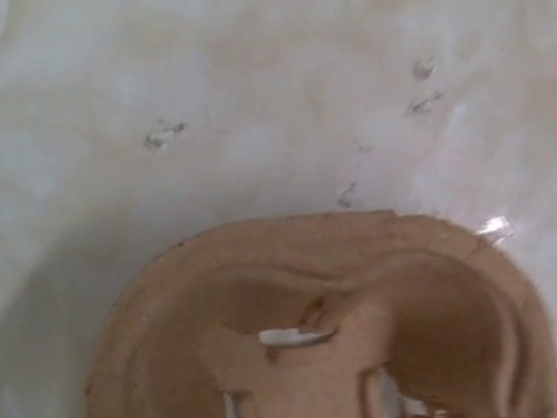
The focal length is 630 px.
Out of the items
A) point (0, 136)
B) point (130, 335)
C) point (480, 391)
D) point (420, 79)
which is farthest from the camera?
point (420, 79)

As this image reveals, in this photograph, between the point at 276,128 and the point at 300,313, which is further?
the point at 276,128

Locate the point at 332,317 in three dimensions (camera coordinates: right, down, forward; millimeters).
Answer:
(14, 29, 167)

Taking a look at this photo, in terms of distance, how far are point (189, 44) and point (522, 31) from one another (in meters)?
0.105

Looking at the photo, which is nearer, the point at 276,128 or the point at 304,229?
the point at 304,229

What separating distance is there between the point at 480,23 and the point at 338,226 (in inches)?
3.91

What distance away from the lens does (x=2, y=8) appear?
17.3 cm

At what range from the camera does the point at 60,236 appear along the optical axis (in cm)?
16.9

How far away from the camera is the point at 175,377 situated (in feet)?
0.474

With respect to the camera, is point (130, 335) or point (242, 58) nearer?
point (130, 335)

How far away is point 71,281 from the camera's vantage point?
6.64 inches

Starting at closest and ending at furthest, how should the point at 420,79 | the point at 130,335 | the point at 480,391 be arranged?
the point at 130,335, the point at 480,391, the point at 420,79

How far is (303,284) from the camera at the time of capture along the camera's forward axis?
141mm

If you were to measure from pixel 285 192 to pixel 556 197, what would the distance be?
0.090 metres

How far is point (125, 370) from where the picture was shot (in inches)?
5.00

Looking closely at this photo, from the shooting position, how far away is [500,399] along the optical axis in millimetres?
144

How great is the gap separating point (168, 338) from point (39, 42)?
0.282 feet

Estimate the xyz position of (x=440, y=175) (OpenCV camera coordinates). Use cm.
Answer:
(5.0, -1.0, 19.1)

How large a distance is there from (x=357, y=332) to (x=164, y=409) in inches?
2.44

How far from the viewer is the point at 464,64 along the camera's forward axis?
0.645 feet

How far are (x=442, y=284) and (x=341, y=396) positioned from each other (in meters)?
0.047

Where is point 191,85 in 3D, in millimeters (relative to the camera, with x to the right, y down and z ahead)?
(-23, -33, 180)

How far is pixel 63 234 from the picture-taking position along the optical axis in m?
0.169
